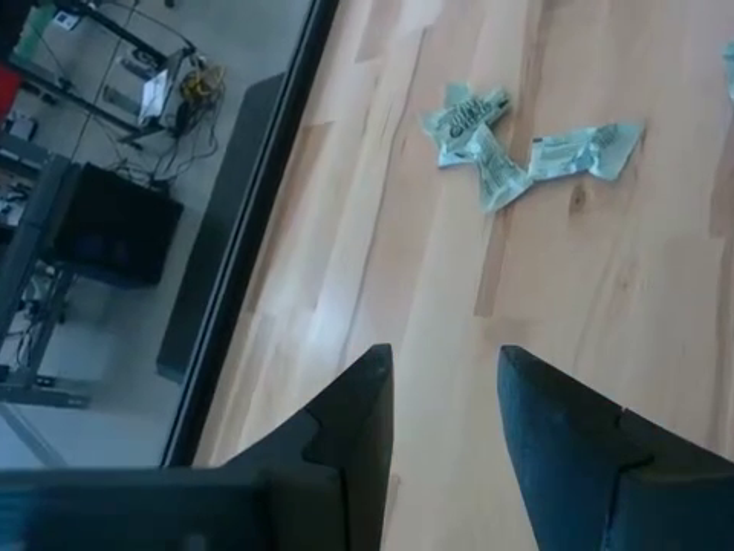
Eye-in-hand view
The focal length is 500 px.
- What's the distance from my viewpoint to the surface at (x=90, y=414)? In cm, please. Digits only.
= 254.3
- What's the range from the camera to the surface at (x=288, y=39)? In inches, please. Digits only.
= 96.1
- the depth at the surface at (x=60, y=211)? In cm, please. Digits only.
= 221.7
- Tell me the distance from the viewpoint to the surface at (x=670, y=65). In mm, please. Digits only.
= 236
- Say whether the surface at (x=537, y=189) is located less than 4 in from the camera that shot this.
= No
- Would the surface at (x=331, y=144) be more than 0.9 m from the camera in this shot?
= No
